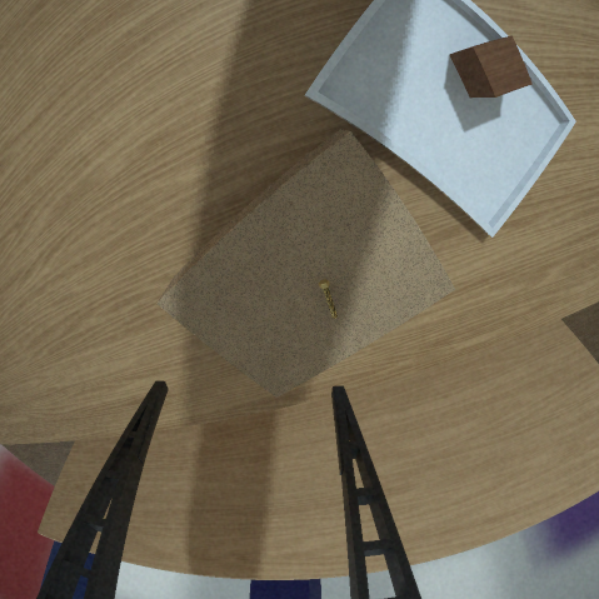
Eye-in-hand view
[request] So is the bolt at (325, 288) further from the camera than 130 mm, would you say?
[reply] Yes.
[request] What distance is the tray at (432, 101) from the camera at? Answer in a sentence.
[reply] Looking through the camera, the tray at (432, 101) is about 178 mm away.
[request] Which is at less depth: the cube at (492, 68) or point (208, 73)? Answer in a sentence.
[reply] Between the cube at (492, 68) and point (208, 73), the one closer to the camera is the cube at (492, 68).
